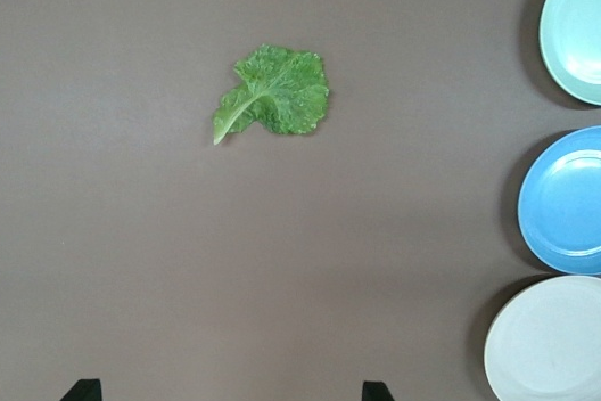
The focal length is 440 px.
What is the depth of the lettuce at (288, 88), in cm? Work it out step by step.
True span ≈ 13.6 cm
Opposite edges: (223, 96), (326, 84)
Span in the image = √((326 - 223)² + (96 - 84)²) = 104 px
Distance from the camera = focal length × true span / span in the image = 440 × 13.6 / 104 = 57.5 cm
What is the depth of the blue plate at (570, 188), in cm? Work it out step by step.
True span ≈ 18.5 cm
Opposite edges: (569, 134), (569, 272)
Span in the image = 272 - 134 = 138 px
Distance from the camera = focal length × true span / span in the image = 440 × 18.5 / 138 = 59.0 cm
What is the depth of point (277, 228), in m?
0.622
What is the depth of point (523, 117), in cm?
58.2
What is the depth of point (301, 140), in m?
0.599
